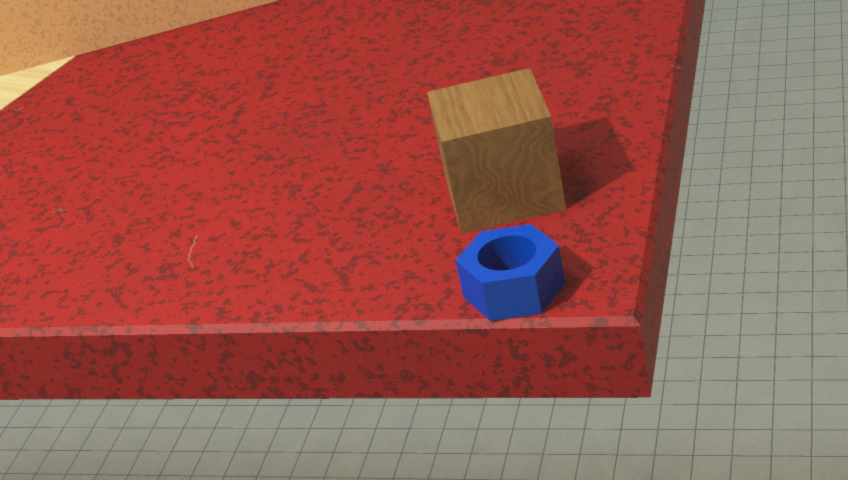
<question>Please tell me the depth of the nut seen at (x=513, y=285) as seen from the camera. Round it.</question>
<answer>41cm</answer>
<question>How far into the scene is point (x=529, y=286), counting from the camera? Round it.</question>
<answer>41cm</answer>
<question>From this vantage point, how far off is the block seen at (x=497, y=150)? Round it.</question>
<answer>44cm</answer>
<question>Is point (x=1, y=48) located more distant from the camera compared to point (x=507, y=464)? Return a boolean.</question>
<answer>false</answer>
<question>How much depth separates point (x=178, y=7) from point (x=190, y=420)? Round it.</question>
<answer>104cm</answer>
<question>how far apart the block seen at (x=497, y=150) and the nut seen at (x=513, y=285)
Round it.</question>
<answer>5cm</answer>
